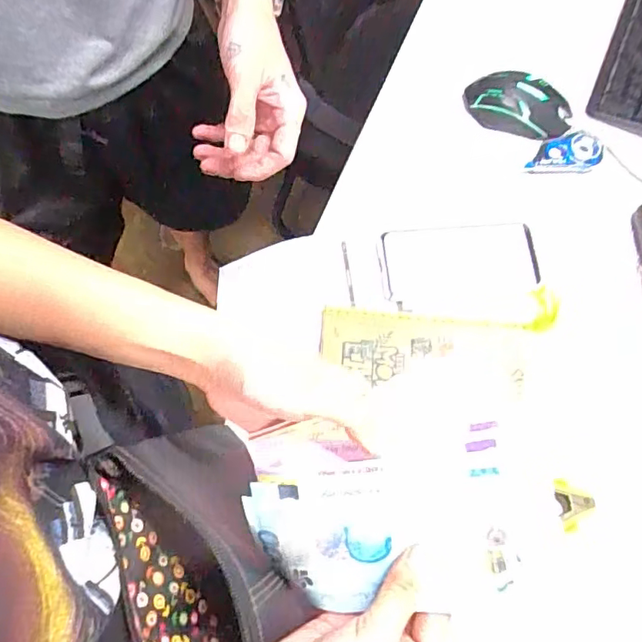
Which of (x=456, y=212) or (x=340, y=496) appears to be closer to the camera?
(x=340, y=496)

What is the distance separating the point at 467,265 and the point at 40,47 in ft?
1.452

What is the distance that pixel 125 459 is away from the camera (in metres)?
0.305

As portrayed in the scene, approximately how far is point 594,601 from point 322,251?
1.266 ft

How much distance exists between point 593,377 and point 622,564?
0.567 feet

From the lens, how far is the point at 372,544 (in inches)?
11.28

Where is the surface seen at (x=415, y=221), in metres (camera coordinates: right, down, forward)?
(0.097, -0.102, 0.546)

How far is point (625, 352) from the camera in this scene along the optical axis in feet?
1.821

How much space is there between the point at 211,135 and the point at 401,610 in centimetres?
37.8

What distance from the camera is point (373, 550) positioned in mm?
287

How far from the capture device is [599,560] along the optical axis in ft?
1.457

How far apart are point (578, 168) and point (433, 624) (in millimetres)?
499

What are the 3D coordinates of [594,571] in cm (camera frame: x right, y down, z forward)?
(22.6, 20.7, 43.8)

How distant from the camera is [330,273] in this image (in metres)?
0.537

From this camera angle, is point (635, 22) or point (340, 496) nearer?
point (340, 496)

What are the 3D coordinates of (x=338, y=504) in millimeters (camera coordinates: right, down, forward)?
(9, 98, 284)

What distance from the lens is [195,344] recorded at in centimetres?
28.6

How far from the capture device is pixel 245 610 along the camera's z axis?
27.8 cm

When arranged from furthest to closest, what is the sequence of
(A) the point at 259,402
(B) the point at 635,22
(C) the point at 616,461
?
(B) the point at 635,22
(C) the point at 616,461
(A) the point at 259,402

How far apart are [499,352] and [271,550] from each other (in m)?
0.303

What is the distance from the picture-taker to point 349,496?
0.285 metres

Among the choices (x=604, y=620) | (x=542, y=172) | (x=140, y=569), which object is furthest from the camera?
(x=542, y=172)
